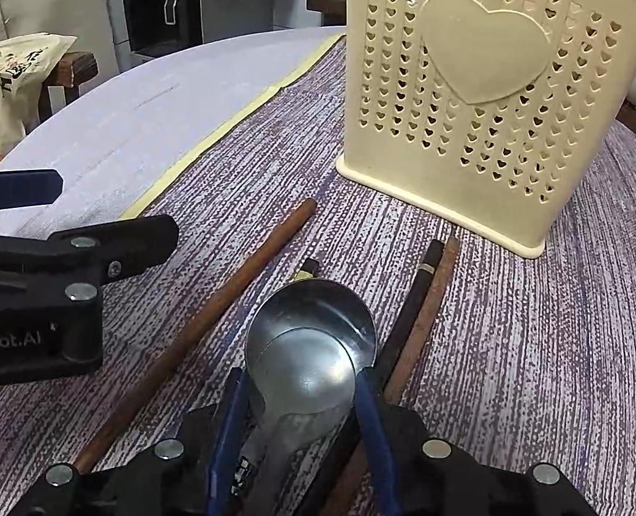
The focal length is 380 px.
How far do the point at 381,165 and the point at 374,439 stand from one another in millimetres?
155

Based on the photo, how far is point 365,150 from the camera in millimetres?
204

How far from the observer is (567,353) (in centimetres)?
14.6

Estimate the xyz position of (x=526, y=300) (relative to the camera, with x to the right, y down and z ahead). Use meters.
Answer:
(0.103, 0.020, 0.166)

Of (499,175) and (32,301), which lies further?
(499,175)

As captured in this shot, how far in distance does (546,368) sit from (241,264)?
0.15 meters

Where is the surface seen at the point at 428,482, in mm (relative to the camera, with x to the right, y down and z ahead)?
(25, 48, 69)

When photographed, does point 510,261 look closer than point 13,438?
No

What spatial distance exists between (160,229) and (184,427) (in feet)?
0.23

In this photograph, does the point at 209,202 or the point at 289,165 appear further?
the point at 289,165

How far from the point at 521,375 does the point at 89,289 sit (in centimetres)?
15.9

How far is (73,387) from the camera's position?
12.3 cm

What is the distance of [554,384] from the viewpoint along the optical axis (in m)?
0.14

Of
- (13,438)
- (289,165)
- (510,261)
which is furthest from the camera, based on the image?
(289,165)

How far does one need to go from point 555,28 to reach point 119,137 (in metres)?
0.28

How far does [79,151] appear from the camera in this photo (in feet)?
0.78

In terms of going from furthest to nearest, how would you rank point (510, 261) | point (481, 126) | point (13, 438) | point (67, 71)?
1. point (67, 71)
2. point (510, 261)
3. point (481, 126)
4. point (13, 438)

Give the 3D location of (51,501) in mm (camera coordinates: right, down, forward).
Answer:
(-54, 49, 50)

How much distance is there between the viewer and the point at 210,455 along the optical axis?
7.5 centimetres

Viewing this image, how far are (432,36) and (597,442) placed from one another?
189 mm

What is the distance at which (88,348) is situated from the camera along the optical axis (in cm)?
7.0

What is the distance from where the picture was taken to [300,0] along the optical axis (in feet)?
2.63

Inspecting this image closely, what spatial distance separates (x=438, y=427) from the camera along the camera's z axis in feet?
0.41
